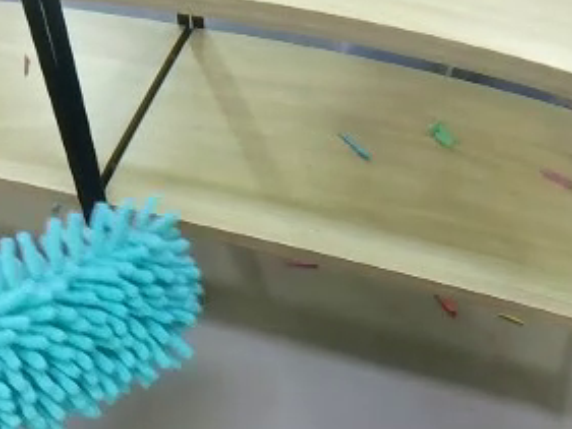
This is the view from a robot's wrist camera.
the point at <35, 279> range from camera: 14.2 inches
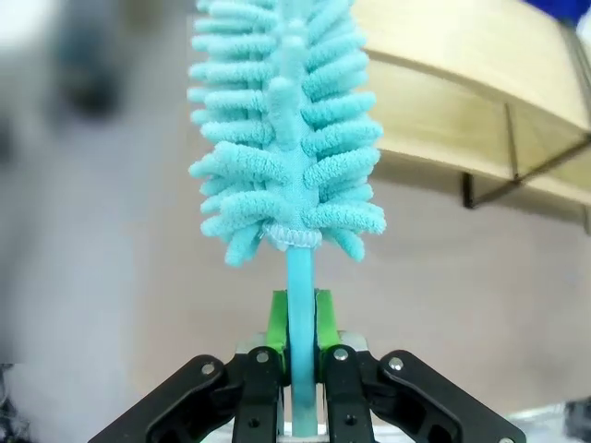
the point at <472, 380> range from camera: 21.2 inches
